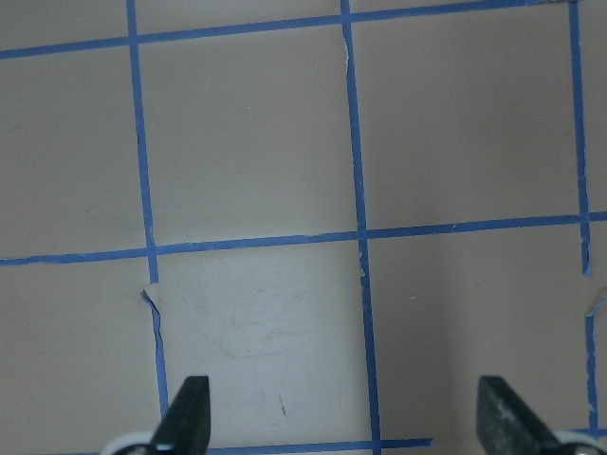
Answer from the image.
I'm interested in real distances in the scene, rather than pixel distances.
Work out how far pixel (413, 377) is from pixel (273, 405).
Around 0.163 m.
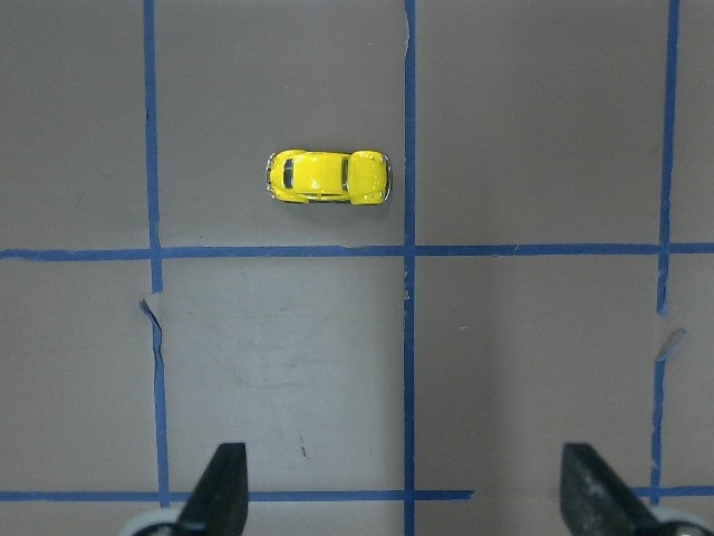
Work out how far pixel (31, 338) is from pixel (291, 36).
Around 0.379 m.
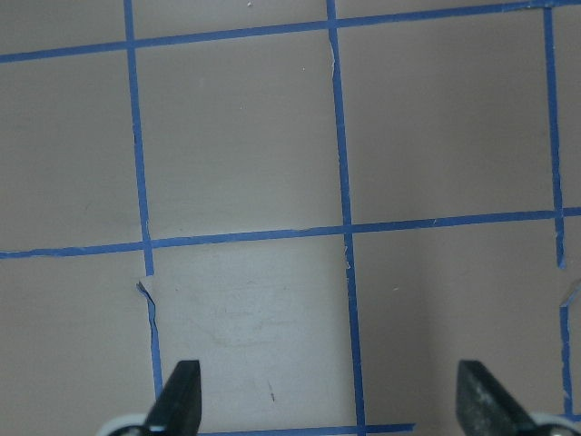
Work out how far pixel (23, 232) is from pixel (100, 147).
Around 0.142 m.
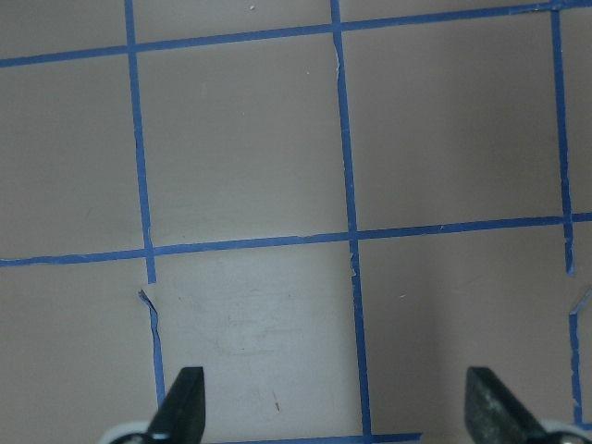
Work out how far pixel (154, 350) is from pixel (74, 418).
Around 0.133 m.
